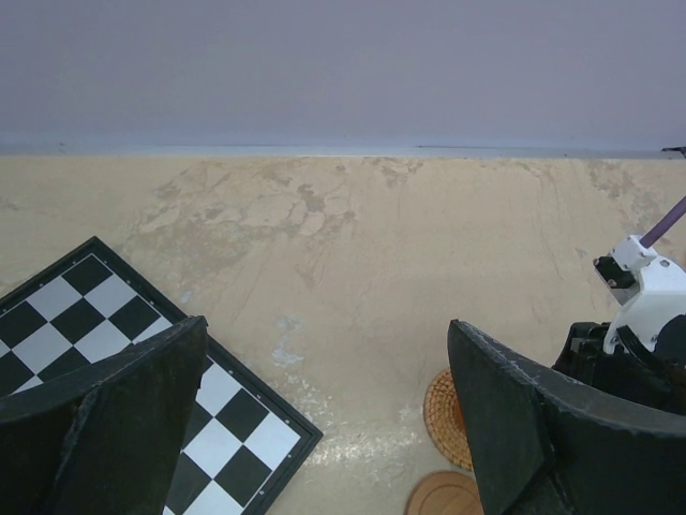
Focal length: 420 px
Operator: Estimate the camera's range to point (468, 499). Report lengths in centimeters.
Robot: ~38.5 cm
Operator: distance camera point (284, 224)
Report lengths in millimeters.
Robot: ~516 mm
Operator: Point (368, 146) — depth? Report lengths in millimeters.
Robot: ~614 mm
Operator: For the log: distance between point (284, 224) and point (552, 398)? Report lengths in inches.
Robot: ~18.0 in
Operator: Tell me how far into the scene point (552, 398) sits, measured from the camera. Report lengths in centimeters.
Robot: ~8.0 cm
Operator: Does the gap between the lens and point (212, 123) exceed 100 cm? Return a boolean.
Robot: false
